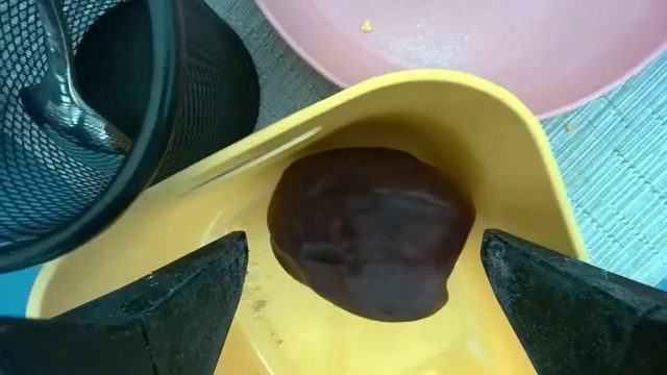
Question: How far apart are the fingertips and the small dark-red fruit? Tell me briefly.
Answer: The small dark-red fruit is located 0.6 centimetres from the end effector's fingertips.

